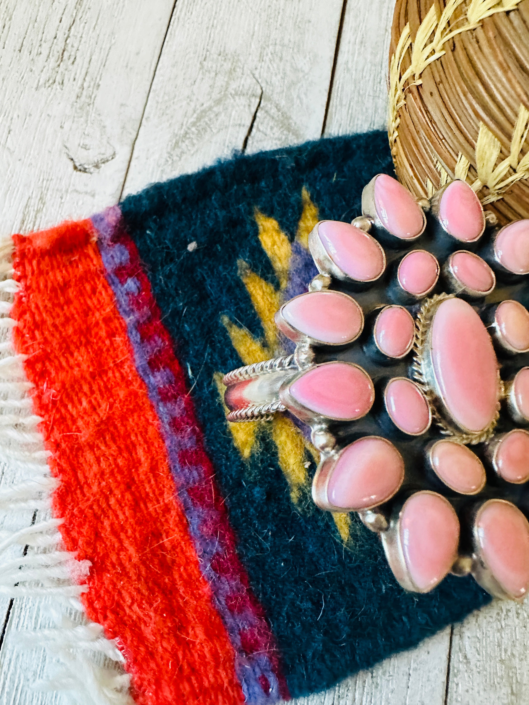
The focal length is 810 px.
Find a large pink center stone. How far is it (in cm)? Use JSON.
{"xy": [464, 366], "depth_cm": 15.6}
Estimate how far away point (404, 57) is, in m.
0.191
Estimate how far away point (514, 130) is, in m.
0.170
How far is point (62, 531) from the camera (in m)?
0.221
